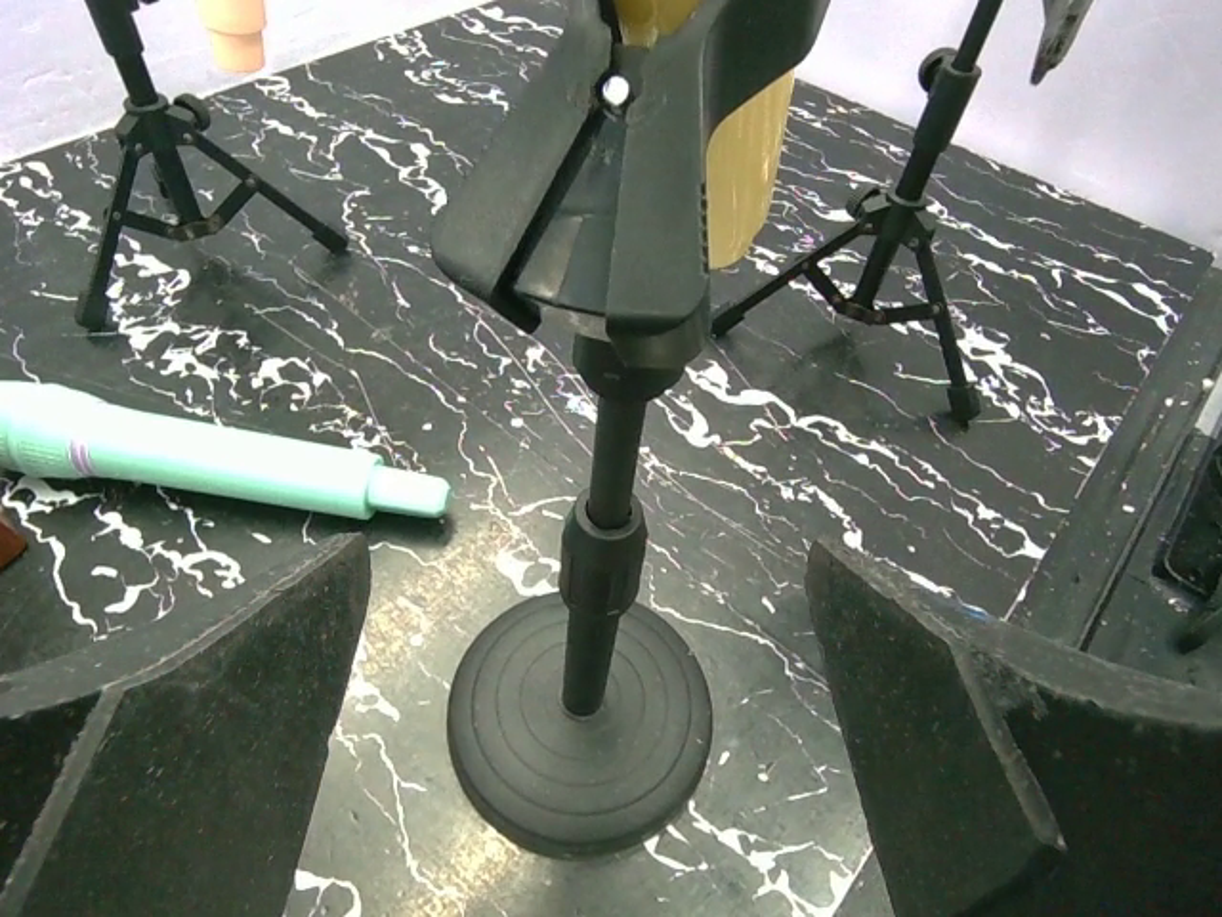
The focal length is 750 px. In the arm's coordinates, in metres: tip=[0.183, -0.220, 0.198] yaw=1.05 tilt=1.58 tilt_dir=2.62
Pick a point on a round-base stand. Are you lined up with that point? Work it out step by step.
Round-base stand: pixel (569, 788)
Going straight down, the gripper lands at: (587, 556)
Offset right in the picture ≈ 0.006 m (as if seen from straight overhead; perspective puts the point's pixel left of the landing spot)
Offset up in the picture ≈ 0.008 m (as if seen from straight overhead; perspective puts the point's pixel below the landing spot)
Picture right, in the arm's axes = (cos(yaw), sin(yaw)) = (cos(1.05), sin(1.05)) = (0.498, 0.867)
Picture up, in the arm's axes = (-sin(yaw), cos(yaw)) = (-0.867, 0.498)
Move = offset right × picture right + offset up × picture up = 0.006 × (0.498, 0.867) + 0.008 × (-0.867, 0.498) = (-0.004, 0.009) m
Goal = tip + move = (0.183, -0.220) + (-0.004, 0.009) = (0.179, -0.211) m
Distance to move = √((-0.004)² + 0.009²) = 0.010 m
Lined up (within 0.02 m)? 0.010 < 0.02, so yes
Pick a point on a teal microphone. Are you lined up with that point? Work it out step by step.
Teal microphone: pixel (62, 430)
Going straight down, the gripper lands at: (587, 556)
Offset right in the picture ≈ -0.236 m
Offset up in the picture ≈ 0.152 m
Picture right, in the arm's axes = (cos(yaw), sin(yaw)) = (cos(1.05), sin(1.05)) = (0.498, 0.867)
Picture up, in the arm's axes = (-sin(yaw), cos(yaw)) = (-0.867, 0.498)
Move = offset right × picture right + offset up × picture up = -0.236 × (0.498, 0.867) + 0.152 × (-0.867, 0.498) = (-0.249, -0.129) m
Goal = tip + move = (0.183, -0.220) + (-0.249, -0.129) = (-0.066, -0.349) m
Distance to move = √((-0.249)² + (-0.129)²) = 0.280 m
Lined up (within 0.02 m)? 0.280 ≥ 0.02, so no
